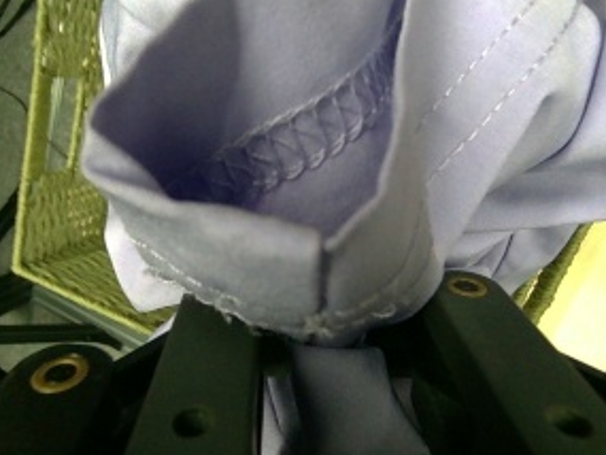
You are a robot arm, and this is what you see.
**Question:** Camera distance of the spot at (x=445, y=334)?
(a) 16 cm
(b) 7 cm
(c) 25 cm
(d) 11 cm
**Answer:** b

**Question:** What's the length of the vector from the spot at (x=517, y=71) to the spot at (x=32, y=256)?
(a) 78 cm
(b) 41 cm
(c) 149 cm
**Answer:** b

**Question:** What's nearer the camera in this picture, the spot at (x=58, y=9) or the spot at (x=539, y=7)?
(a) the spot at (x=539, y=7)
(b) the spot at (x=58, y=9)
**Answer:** a

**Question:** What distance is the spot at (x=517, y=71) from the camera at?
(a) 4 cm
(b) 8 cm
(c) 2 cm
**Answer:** b

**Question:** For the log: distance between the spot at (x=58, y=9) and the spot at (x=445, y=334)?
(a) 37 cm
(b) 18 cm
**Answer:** a

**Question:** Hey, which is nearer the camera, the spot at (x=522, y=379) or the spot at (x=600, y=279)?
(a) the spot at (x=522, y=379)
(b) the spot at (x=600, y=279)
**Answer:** a

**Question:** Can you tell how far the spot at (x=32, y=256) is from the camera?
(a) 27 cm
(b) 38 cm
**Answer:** b

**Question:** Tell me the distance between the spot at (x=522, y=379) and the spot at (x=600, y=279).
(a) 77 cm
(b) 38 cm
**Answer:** b

